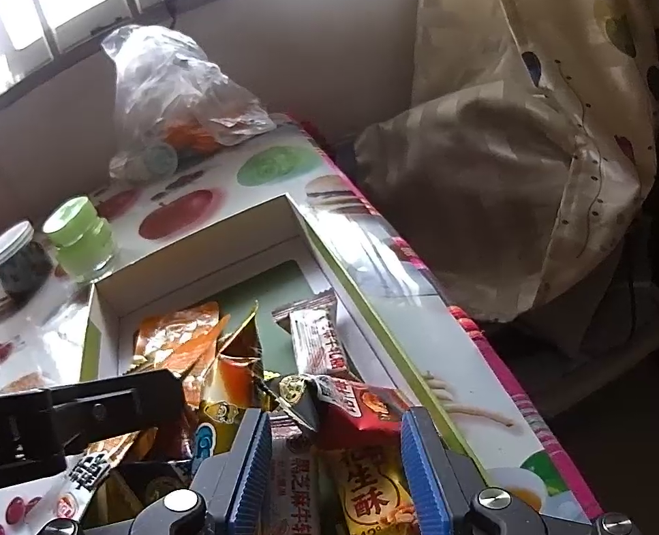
Question: What distance separates the pouch near (89, 471) from the camera?
[A] 24.4 cm [B] 11.8 cm
Answer: [B]

Question: From where the camera stands, is the white bar near (297, 508) or the curtain near (525, 120) closer?
[A] the white bar [B] the curtain
Answer: [A]

Question: From this vantage point, how far off is the yellow peanut-crisp pack near (375, 508)?
[A] 21.8 cm [B] 11.9 cm [C] 40.2 cm
Answer: [B]

Question: Could you work out the distance between the curtain near (525, 120) and the white bar near (297, 508)?
[A] 76.1 cm [B] 34.4 cm [C] 51.1 cm [D] 23.1 cm
Answer: [C]

Question: From where this photo was taken, how far away is pixel (589, 300)?
[A] 22.7 cm [B] 49.9 cm
Answer: [B]

Question: From this vantage point, how far off is pixel (148, 79)?
[A] 24.1 cm [B] 13.7 cm [C] 42.3 cm
Answer: [C]

